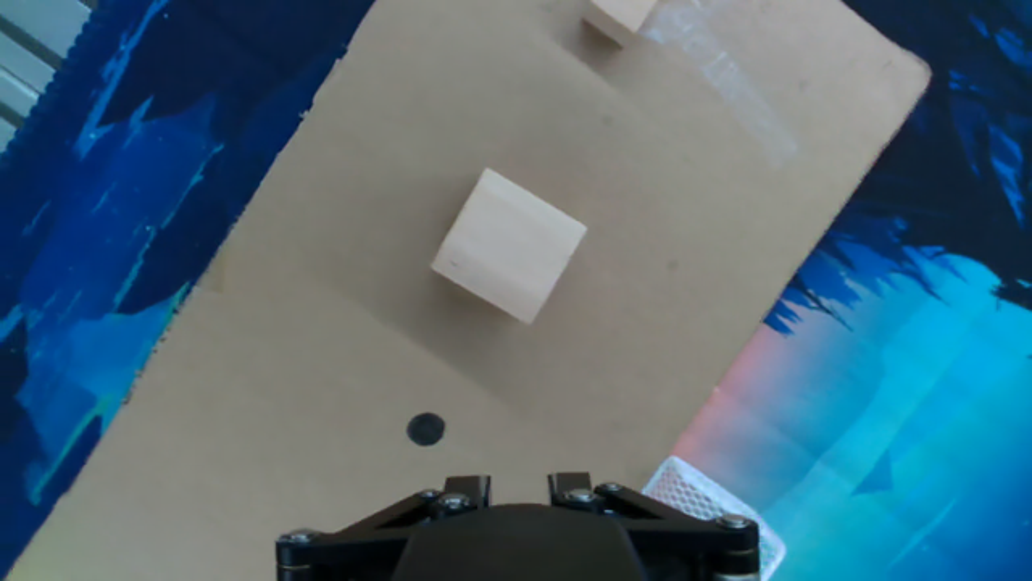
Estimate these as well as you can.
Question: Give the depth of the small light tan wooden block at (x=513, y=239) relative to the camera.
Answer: 37.2 centimetres, roughly.

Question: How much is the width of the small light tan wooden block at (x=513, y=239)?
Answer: Somewhere near 6.0 centimetres.

